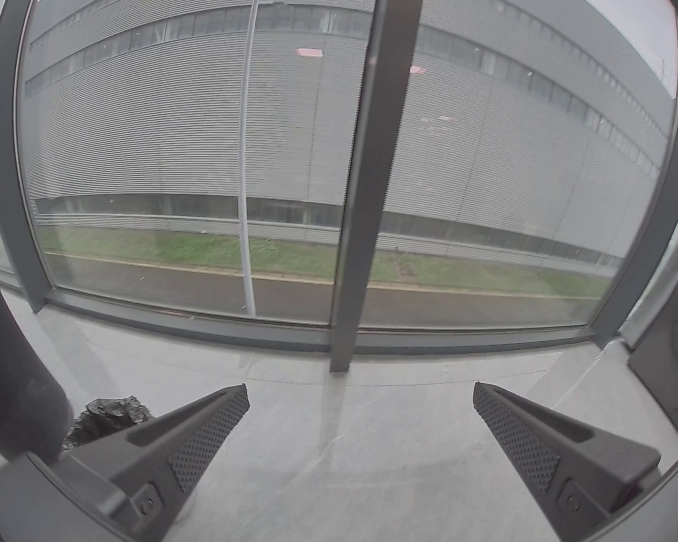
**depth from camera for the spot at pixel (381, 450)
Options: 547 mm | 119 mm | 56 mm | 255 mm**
547 mm

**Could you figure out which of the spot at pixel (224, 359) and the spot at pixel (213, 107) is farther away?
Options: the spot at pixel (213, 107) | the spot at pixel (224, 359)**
the spot at pixel (224, 359)

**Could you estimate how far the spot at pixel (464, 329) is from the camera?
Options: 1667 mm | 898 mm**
898 mm

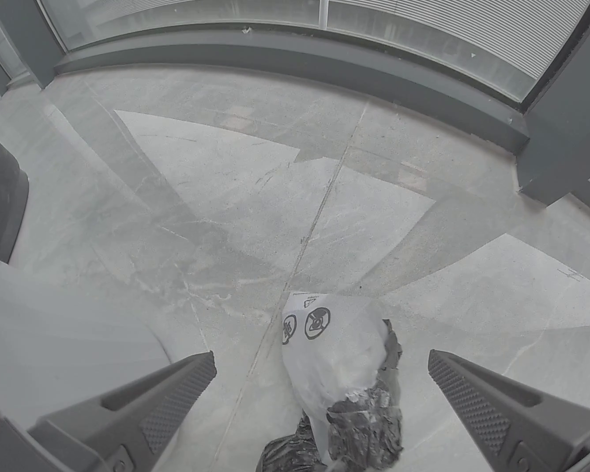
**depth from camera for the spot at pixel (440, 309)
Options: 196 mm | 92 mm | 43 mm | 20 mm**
196 mm

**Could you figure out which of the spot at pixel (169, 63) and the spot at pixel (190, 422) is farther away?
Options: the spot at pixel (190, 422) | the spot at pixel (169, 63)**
the spot at pixel (169, 63)

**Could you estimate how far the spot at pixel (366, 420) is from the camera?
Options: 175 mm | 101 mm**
101 mm

